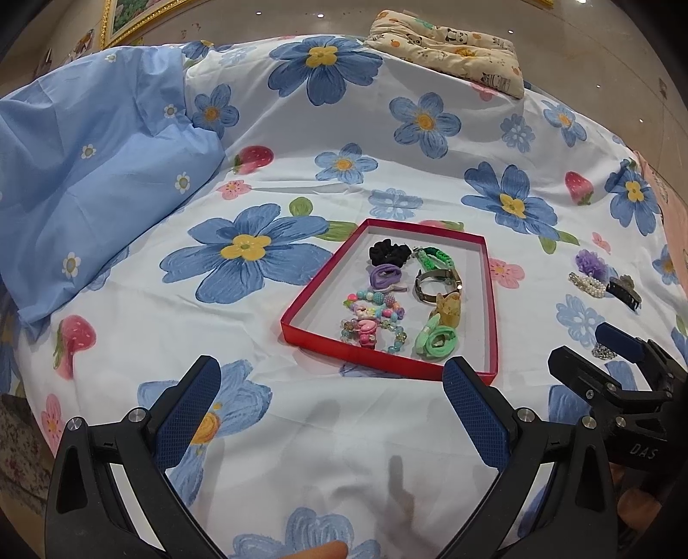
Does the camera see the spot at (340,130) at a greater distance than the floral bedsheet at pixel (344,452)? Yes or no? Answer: yes
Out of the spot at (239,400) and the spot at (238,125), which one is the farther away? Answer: the spot at (238,125)
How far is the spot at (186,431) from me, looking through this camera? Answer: about 70 mm
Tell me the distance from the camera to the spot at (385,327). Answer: about 276 mm
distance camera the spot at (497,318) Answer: about 273 mm
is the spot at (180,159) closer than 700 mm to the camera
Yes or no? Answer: yes
